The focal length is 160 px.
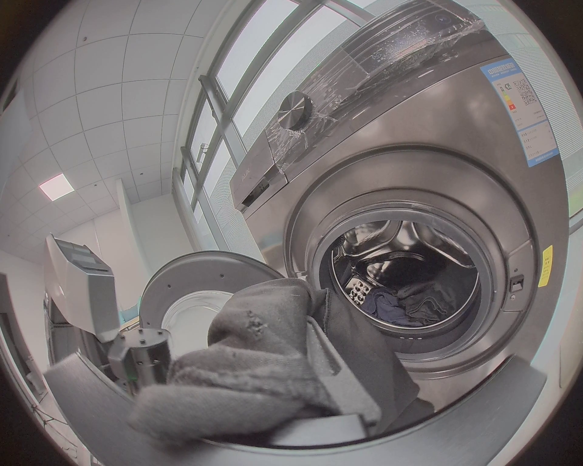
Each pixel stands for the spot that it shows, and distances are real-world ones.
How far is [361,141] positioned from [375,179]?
5.0 centimetres

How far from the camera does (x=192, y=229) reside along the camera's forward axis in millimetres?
2855

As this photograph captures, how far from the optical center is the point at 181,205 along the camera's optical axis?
2.85 metres

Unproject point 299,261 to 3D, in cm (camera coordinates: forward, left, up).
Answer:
(33.4, -1.7, -6.1)

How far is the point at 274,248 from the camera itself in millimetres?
374

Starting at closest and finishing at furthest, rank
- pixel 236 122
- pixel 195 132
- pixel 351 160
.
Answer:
pixel 351 160 → pixel 236 122 → pixel 195 132

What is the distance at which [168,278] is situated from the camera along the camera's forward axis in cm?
28.1

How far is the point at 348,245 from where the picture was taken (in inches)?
22.61

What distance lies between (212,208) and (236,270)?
100.16 inches

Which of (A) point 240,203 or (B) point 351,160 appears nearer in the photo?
(B) point 351,160

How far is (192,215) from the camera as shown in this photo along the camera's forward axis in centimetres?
289.0

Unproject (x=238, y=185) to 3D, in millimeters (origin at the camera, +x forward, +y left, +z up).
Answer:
(368, 130, 115)

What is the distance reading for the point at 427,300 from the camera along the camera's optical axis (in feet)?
0.85

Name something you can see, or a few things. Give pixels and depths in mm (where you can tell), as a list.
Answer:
- garment (260, 357)
- drum (413, 296): 299 mm

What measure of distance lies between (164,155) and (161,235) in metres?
1.74

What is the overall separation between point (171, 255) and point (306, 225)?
3790 millimetres

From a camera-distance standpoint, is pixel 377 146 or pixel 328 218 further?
pixel 328 218

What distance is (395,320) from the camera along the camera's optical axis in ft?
1.04
